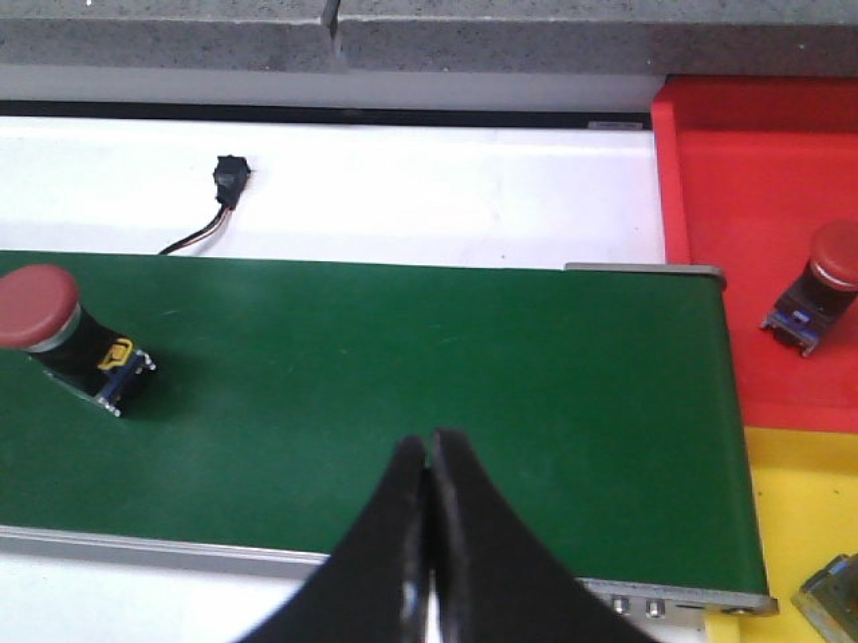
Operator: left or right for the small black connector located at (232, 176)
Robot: Left
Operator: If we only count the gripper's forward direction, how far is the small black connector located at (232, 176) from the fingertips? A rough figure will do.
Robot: 37 centimetres
